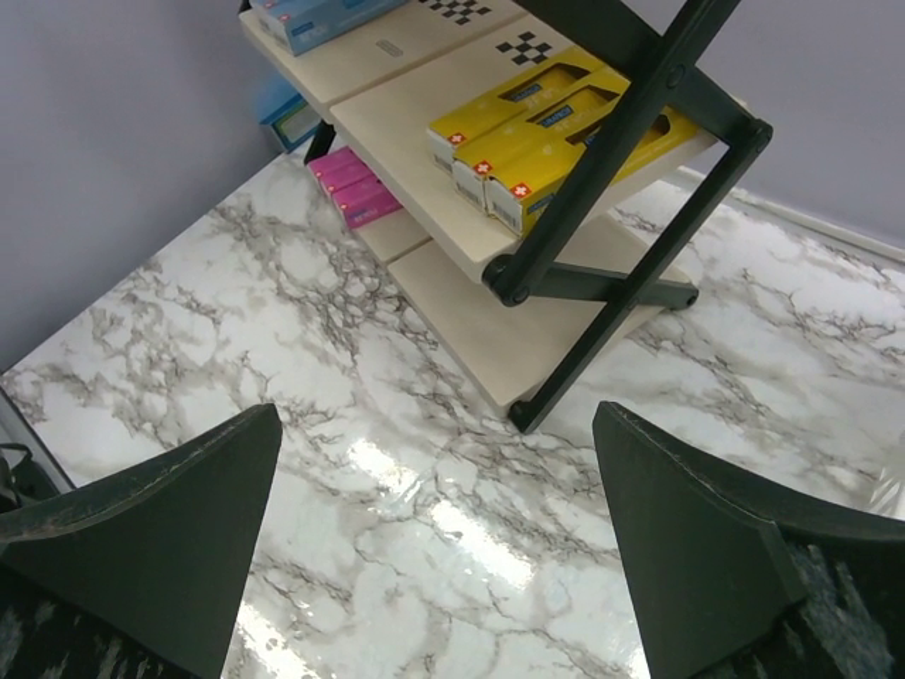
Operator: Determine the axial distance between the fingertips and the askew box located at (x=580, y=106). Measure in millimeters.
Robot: 295 millimeters
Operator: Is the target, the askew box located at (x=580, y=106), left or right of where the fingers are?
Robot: right
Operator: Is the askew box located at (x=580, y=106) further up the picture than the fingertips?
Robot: yes
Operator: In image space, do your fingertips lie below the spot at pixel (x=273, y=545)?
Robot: no
